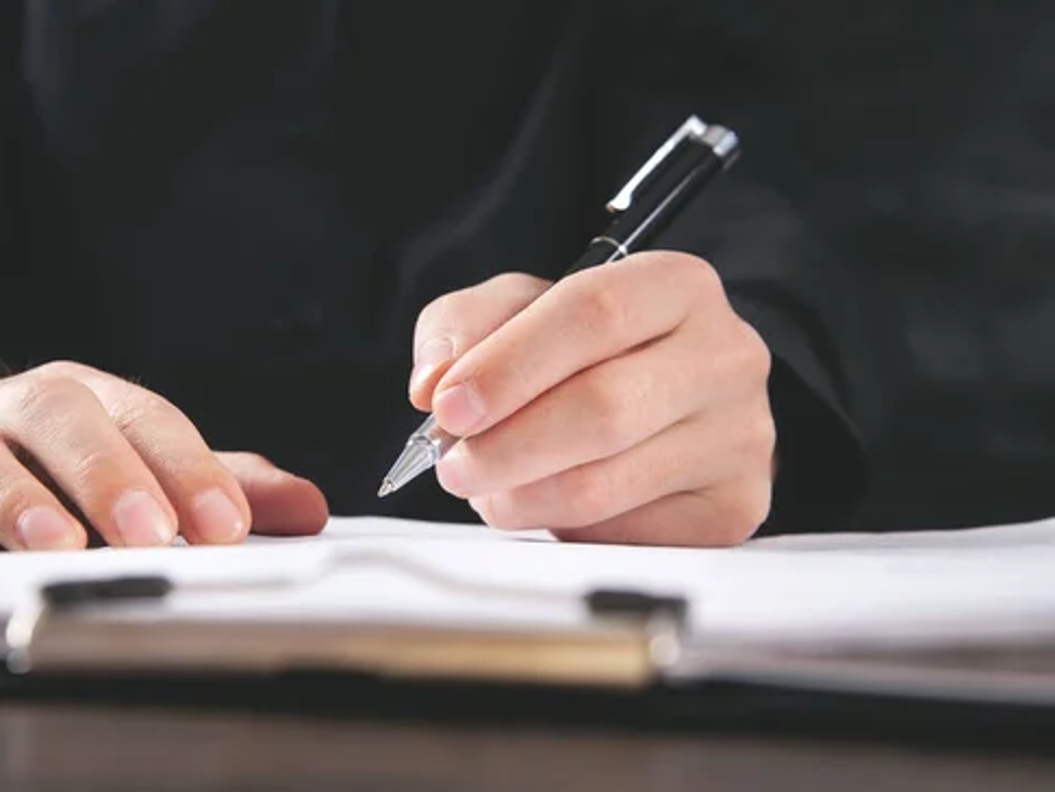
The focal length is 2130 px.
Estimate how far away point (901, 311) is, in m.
0.740
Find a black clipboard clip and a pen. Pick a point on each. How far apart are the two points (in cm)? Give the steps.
Black clipboard clip: pixel (339, 641), depth: about 33.2 cm
Pen: pixel (617, 241), depth: about 54.9 cm
Gap in the image plane: about 10.1 cm
Depth gap = 54.9 - 33.2 = 21.7 cm
Total distance = sqrt(gap in the image plane^2 + depth gap^2) = sqrt(10.1^2 + 21.7^2) = 23.9 cm
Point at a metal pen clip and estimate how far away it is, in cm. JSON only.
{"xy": [667, 148], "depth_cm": 56.1}
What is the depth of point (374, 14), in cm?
69.0
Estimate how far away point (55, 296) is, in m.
0.733
